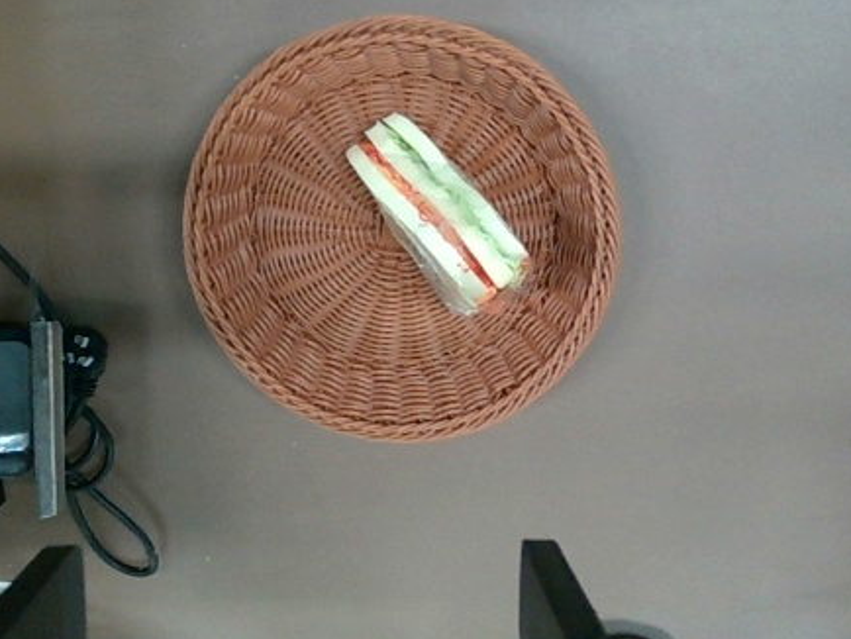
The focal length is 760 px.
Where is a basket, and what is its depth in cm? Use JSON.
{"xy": [269, 310], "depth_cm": 56.3}
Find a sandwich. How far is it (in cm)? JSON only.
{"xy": [440, 214], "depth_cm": 46.0}
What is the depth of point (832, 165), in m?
0.536
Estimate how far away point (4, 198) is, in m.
0.568
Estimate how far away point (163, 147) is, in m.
0.553
